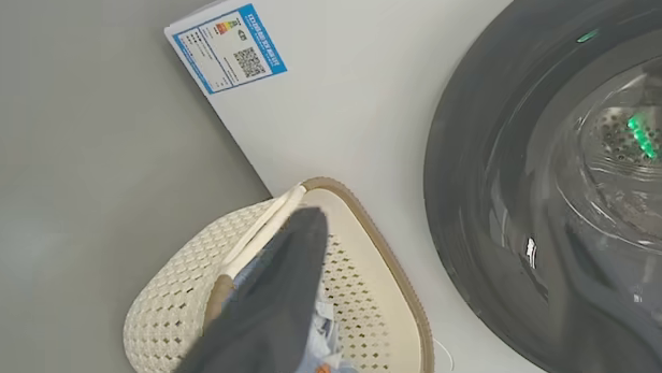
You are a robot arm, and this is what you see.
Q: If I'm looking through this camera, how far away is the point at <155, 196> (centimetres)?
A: 51.4 cm.
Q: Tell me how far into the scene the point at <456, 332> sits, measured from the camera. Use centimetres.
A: 62.7 cm.
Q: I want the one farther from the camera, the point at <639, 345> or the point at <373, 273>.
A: The point at <373, 273>.
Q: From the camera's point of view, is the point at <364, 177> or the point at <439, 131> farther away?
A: The point at <364, 177>.
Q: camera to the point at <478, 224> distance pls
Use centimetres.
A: 45.8 cm.
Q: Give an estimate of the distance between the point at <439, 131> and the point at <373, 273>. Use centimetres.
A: 22.7 cm.
